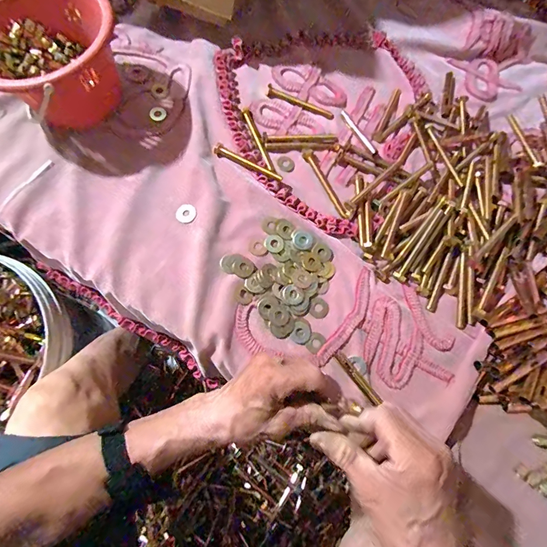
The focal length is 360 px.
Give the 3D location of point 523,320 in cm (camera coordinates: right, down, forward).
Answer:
(30.3, 5.4, 45.3)

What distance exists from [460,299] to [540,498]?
0.22 meters

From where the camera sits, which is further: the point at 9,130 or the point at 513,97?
the point at 513,97

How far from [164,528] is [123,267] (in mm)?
503

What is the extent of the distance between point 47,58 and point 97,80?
0.11 meters

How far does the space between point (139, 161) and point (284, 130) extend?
8.31 inches

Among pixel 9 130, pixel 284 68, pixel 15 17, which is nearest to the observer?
pixel 15 17

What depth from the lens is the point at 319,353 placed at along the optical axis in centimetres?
43.6

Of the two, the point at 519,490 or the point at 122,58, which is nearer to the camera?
the point at 519,490

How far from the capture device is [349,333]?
44.7 cm

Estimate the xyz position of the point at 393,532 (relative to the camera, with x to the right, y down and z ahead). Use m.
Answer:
(0.088, 0.188, 0.286)

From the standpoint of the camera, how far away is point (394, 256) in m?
0.47

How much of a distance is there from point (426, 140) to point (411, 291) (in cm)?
23.3

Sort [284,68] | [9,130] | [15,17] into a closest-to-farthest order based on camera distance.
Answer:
[15,17], [9,130], [284,68]

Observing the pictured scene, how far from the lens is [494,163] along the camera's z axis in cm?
51.5

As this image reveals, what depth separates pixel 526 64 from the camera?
1.925 feet

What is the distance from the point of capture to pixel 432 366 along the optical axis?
44.5 centimetres

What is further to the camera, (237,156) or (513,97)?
(513,97)

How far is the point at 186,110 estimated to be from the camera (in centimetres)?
50.2

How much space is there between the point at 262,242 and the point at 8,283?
38.2 cm

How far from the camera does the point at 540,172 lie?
1.704 ft

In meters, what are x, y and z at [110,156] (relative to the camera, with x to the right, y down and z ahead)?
(-0.226, -0.164, 0.474)

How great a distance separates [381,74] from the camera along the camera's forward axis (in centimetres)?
55.3
